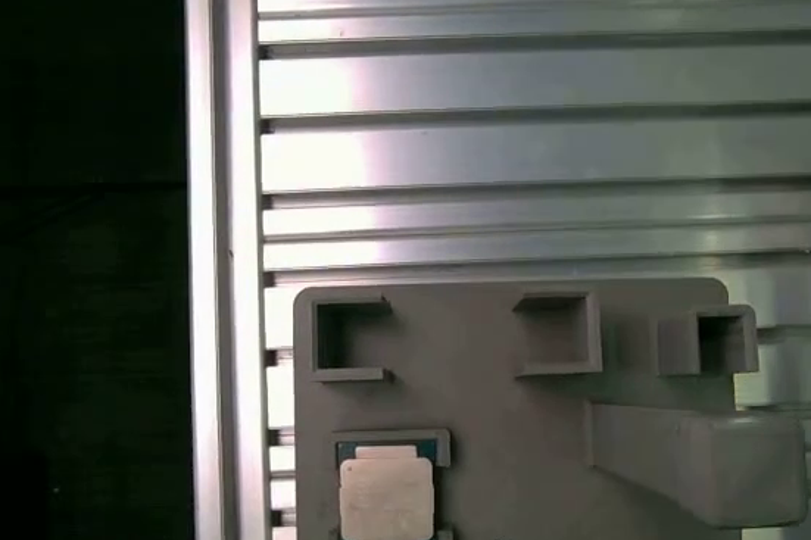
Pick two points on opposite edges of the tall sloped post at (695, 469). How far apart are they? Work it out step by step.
Physical size ≈ 2.6 cm
Edge pixels: (693, 514), (698, 414)
Size in the image = sqrt((698 - 693)^2 + (514 - 414)^2) = 100 px
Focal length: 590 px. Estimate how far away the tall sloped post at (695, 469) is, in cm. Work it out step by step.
Depth = focal length * physical size / size in the image = 590 * 2.6 / 100 = 15.3 cm
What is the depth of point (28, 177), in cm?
114.1
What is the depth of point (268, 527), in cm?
28.9
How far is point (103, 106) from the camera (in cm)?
114.6
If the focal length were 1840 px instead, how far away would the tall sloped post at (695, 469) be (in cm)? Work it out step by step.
Depth = focal length * physical size / size in the image = 1840 * 2.6 / 100 = 47.8 cm
